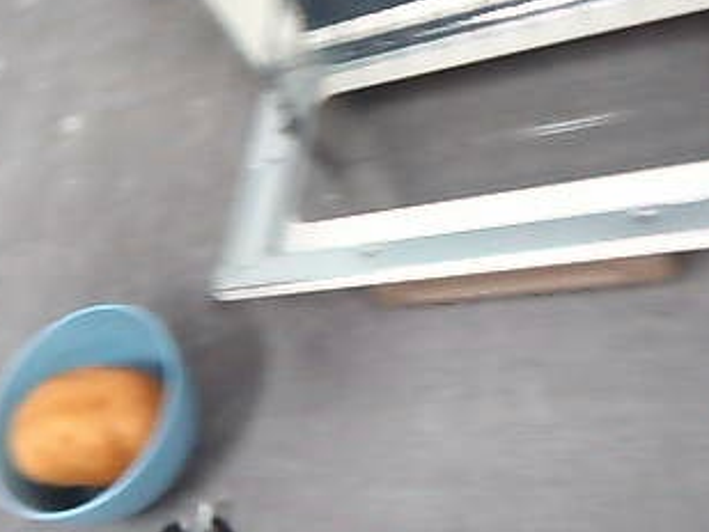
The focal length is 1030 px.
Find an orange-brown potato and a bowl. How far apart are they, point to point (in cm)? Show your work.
Orange-brown potato: at (81, 427), depth: about 50.8 cm
Bowl: at (118, 335), depth: about 55.2 cm
Difference in the image plane: about 4.8 cm
Depth difference = 55.2 - 50.8 = 4.4 cm
Straight-line distance = sqrt(difference in the image plane^2 + depth difference^2) = sqrt(4.8^2 + 4.4^2) = 6.5 cm
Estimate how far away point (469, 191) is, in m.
0.530
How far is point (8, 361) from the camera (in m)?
0.647
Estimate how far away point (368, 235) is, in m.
0.495
